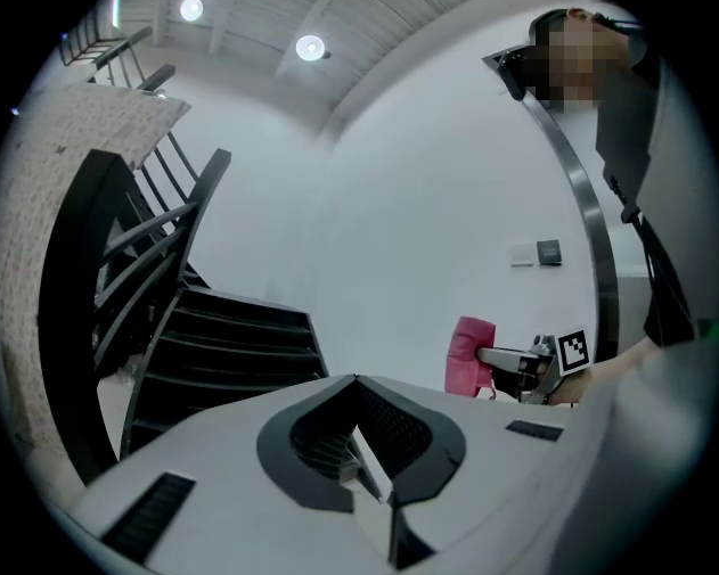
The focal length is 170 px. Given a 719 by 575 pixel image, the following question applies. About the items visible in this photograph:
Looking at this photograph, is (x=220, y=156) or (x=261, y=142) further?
(x=261, y=142)

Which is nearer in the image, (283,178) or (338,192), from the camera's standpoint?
(338,192)

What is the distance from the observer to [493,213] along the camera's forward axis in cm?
57.6

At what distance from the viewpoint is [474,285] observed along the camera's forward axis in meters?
0.608

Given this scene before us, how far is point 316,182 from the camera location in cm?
281.0

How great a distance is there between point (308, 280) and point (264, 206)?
1479mm

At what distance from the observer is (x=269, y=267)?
2.397 metres

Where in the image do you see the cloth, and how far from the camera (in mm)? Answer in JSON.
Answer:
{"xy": [468, 354], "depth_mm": 277}

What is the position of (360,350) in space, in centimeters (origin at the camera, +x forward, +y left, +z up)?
(103.9, -0.7, -39.2)

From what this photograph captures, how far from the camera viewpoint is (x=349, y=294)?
1.265m

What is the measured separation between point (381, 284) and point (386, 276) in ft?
0.200

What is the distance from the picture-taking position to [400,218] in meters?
1.014

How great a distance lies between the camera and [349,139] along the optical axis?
219.9 centimetres

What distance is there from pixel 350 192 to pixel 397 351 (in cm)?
155.5

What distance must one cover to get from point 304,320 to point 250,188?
7.204ft

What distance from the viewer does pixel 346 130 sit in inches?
97.41

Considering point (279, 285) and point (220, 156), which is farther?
point (279, 285)

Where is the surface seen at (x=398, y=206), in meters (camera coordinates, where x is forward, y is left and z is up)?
(1.046, -0.255, 0.531)

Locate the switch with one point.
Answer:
(522, 255)
